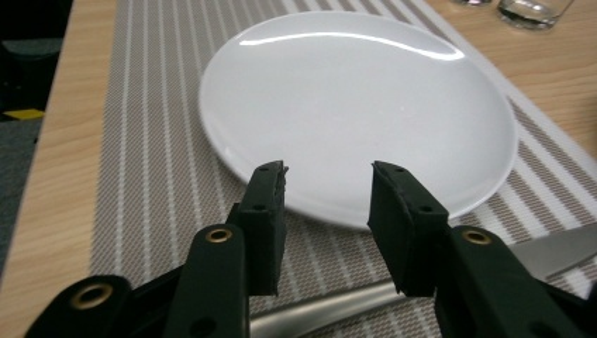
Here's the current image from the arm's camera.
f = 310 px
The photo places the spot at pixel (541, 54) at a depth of 27.7 cm.
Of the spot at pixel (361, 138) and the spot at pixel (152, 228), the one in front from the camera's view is the spot at pixel (152, 228).
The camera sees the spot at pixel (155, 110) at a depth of 20.2 cm.
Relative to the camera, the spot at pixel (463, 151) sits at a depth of 19.0 cm.
